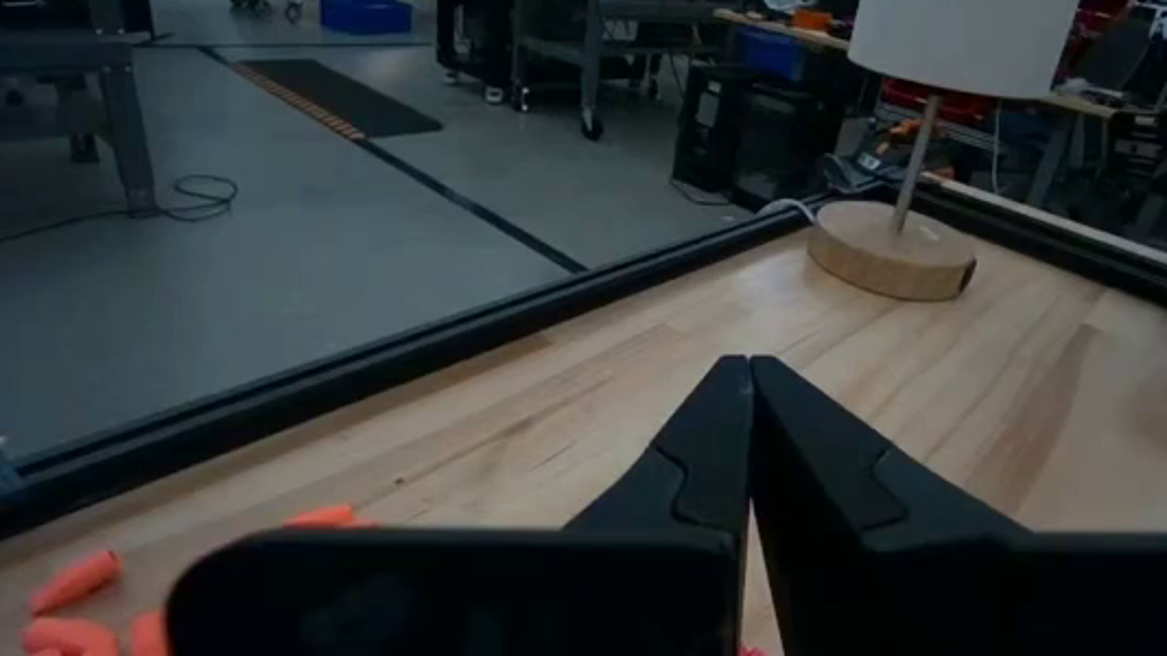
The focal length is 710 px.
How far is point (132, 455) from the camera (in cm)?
28.9
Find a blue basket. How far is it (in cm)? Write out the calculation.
Location: (366, 14)
Edge pixels: (320, 15), (411, 15)
Span in pixels = 411 − 320 = 91 px
True span ≈ 59.0 cm
Distance from the camera = focal length × true span / span in pixels = 710 × 59.0 / 91 = 460.3 cm
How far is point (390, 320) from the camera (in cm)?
193.9
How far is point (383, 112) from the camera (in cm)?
357.7
